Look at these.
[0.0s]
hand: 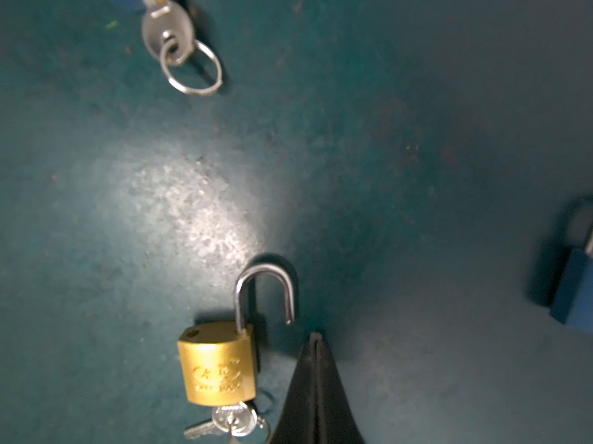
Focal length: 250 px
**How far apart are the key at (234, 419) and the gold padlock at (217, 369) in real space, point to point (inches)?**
Roughly 1.4 inches.

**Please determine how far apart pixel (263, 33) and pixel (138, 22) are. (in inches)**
Roughly 1.4 inches.

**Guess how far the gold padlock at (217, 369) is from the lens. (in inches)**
Roughly 3.6 inches.

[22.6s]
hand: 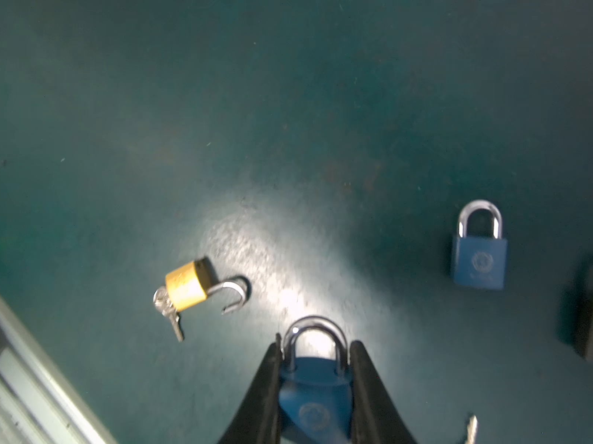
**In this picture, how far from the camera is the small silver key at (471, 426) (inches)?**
Roughly 5.5 inches.

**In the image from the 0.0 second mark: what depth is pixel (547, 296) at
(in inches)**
Roughly 3.4 inches.

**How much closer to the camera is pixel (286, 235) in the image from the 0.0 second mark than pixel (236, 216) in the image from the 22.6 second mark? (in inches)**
3.1 inches.

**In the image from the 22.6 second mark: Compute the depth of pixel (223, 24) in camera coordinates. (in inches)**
Roughly 6.2 inches.

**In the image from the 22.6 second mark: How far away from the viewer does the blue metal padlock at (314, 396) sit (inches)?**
Roughly 3.0 inches.

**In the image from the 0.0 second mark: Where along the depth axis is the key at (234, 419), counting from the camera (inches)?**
Roughly 4.3 inches.

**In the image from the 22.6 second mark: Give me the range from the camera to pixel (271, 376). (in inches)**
Roughly 3.0 inches.

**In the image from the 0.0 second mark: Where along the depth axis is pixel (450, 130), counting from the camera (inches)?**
Roughly 3.0 inches.

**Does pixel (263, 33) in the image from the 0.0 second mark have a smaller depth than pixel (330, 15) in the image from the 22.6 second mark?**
Yes.

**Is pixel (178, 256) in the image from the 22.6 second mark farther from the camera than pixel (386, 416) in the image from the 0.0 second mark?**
Yes.

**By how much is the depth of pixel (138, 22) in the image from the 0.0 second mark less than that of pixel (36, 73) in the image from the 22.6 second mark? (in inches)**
4.9 inches.

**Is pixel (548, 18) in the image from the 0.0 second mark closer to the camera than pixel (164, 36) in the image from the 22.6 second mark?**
Yes.

